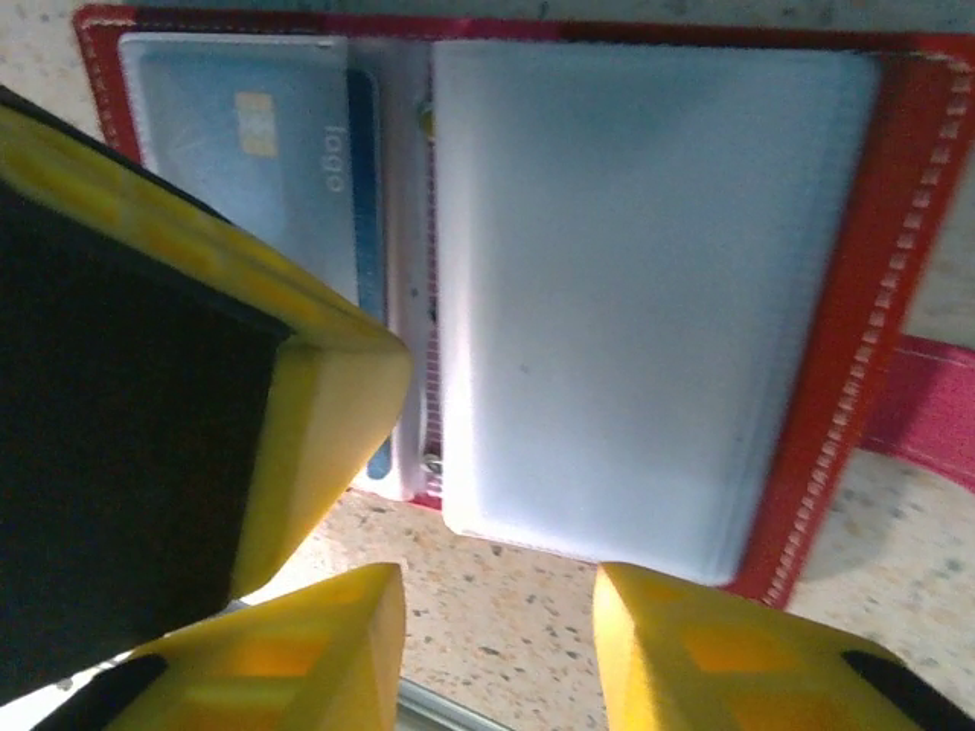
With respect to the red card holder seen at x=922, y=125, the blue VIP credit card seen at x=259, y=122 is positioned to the left in the frame.
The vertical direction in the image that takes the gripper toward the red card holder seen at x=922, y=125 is up.
